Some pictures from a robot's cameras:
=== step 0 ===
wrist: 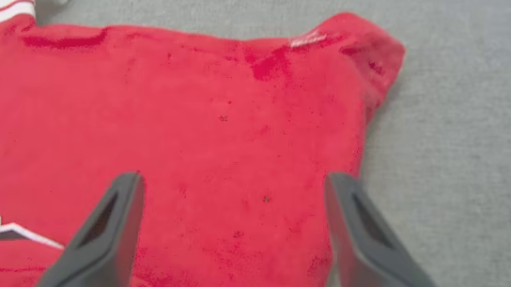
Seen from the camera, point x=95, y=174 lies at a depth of 21.2 cm.
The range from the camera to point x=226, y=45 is 26.6 cm.
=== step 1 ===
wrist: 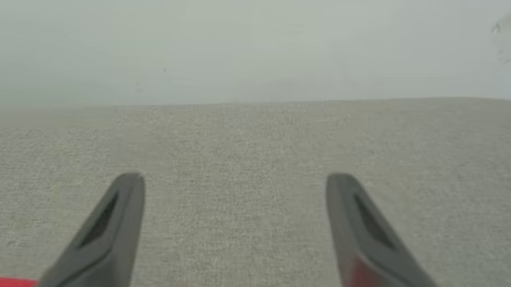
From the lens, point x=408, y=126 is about 42.0 cm away.
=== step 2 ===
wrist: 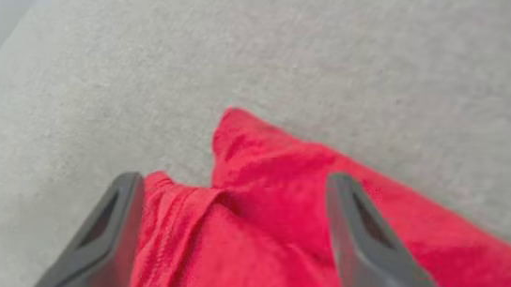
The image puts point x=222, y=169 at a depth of 21.0 cm.
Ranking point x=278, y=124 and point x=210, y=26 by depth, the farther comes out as point x=210, y=26.
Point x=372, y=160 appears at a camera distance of 20.5 cm.
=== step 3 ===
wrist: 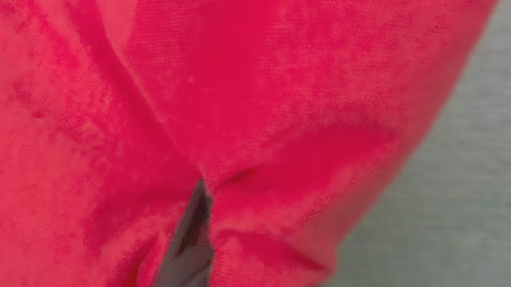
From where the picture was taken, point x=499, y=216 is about 13.6 cm away.
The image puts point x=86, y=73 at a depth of 12.3 cm.
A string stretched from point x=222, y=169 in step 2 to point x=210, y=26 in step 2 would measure 13.7 cm.
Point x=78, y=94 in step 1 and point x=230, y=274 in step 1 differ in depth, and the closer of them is point x=230, y=274 in step 1.
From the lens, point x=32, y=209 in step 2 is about 31.2 cm away.
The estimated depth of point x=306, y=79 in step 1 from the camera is 63.0 cm.
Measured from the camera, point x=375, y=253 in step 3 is 13.8 cm away.
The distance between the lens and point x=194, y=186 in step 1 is 33.8 cm.
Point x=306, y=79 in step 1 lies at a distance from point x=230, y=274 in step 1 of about 40.5 cm.
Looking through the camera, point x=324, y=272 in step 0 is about 16.6 cm away.
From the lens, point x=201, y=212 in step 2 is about 20.1 cm away.
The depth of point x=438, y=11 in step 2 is 22.8 cm.
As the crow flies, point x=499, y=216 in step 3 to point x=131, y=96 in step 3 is 10.9 cm.
